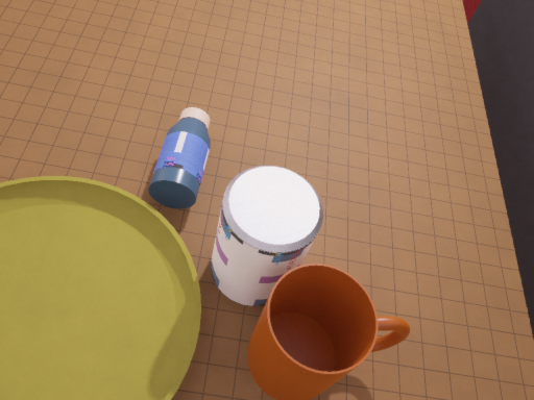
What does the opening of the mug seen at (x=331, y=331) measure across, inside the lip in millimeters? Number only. 73
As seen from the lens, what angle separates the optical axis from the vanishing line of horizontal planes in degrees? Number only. 55
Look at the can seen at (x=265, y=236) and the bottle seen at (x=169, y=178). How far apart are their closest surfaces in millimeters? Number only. 40
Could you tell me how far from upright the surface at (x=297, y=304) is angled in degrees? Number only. 1
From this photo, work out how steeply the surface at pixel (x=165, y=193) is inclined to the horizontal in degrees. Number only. 90
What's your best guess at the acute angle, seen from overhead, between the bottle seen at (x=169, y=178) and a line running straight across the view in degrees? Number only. 82
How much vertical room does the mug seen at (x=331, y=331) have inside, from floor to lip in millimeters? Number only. 90
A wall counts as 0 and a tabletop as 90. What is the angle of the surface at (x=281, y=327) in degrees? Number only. 90
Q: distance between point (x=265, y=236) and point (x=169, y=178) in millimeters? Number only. 132
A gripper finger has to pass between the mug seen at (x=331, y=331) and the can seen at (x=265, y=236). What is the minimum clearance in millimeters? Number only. 9
